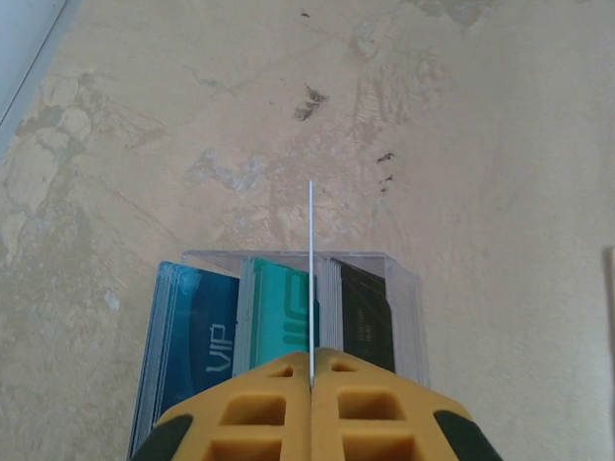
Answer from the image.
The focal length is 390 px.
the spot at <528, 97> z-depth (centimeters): 26.0
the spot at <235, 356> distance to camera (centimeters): 16.5
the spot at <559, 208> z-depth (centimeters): 22.7
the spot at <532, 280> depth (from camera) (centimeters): 21.5
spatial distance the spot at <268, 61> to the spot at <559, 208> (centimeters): 24.0
